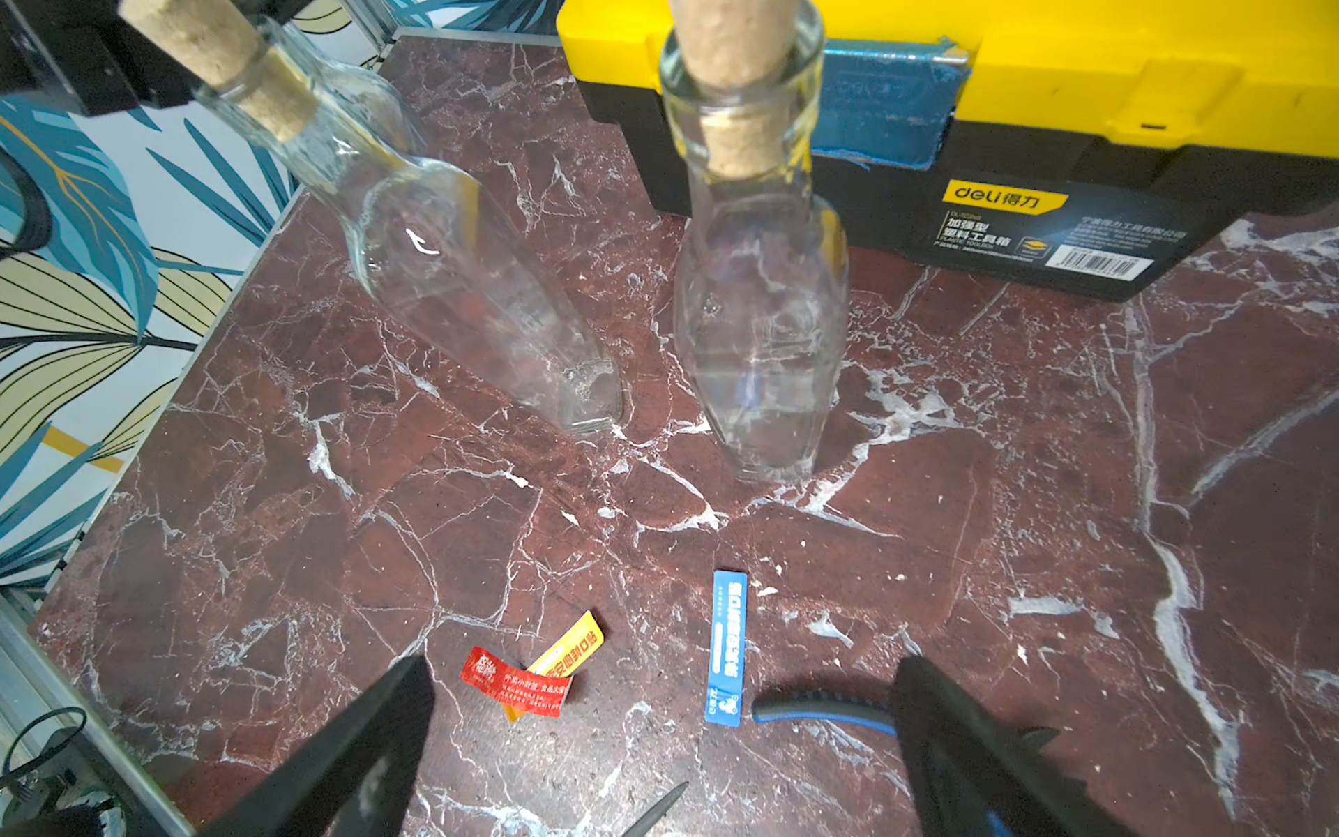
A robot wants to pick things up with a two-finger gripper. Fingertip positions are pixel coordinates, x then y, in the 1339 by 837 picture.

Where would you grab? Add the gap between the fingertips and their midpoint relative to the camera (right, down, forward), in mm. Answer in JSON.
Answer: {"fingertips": [[810, 667], [817, 735]], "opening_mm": 32, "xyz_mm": [89, 153, 267]}

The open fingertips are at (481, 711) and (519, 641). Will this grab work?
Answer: Yes

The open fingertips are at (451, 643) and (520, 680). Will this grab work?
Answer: No

